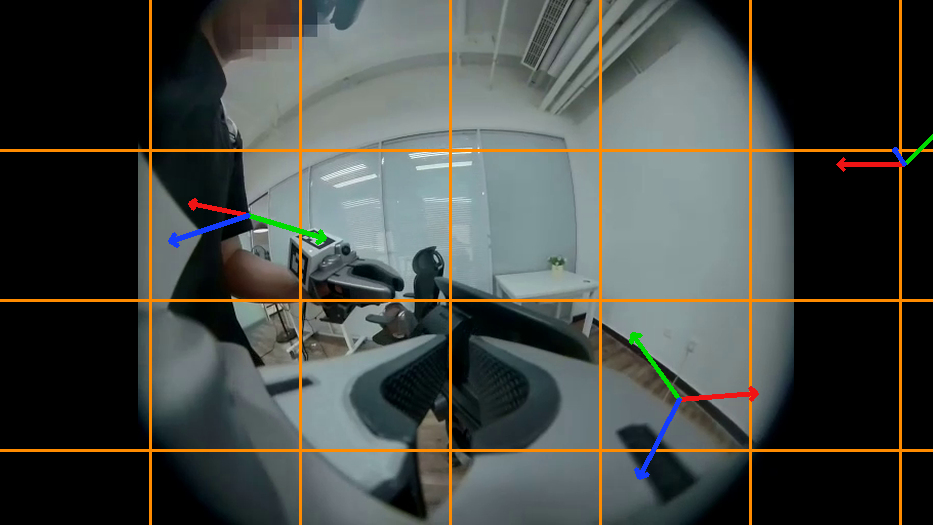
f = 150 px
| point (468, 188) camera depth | 1.5 m. |
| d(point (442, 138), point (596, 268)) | 2.3 m. |
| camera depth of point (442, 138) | 1.4 m. |
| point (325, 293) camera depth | 0.2 m. |
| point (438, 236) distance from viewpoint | 1.7 m. |
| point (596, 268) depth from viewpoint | 1.5 m. |
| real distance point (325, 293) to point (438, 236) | 1.5 m. |
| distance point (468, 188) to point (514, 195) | 0.5 m. |
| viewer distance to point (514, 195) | 1.5 m. |
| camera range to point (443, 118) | 1.3 m. |
